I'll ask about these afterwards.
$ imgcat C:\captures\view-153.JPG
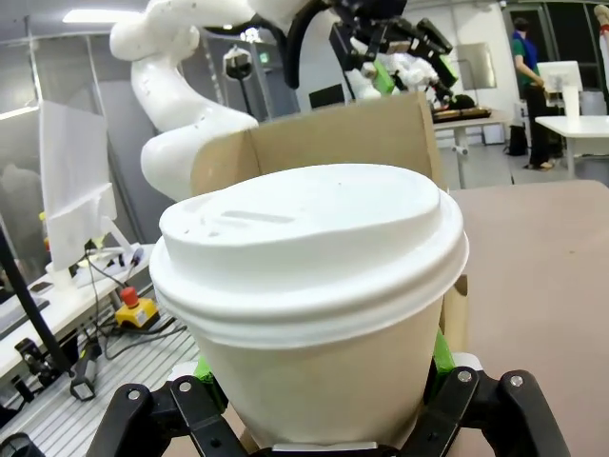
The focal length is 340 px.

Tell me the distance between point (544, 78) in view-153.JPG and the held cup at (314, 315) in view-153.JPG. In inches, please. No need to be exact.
192 in

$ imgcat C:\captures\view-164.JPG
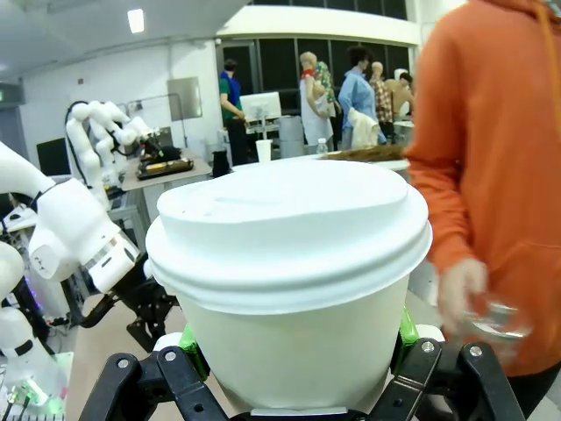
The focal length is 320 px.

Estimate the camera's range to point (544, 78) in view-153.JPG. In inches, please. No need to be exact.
130 in

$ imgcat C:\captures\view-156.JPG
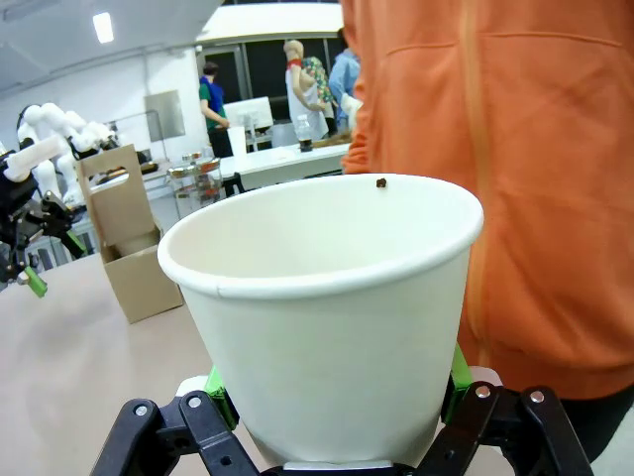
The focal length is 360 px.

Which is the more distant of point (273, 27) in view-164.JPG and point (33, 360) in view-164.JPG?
point (273, 27) in view-164.JPG

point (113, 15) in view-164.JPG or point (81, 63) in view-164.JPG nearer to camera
point (113, 15) in view-164.JPG

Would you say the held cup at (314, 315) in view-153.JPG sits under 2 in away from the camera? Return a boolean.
false

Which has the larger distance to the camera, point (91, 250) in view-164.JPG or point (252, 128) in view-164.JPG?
point (252, 128) in view-164.JPG

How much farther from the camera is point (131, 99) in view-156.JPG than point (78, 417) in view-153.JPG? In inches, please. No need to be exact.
183 in

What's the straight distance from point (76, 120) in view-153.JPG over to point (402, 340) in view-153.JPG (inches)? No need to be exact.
38 in

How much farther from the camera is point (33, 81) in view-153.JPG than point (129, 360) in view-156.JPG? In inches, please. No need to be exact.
65 in

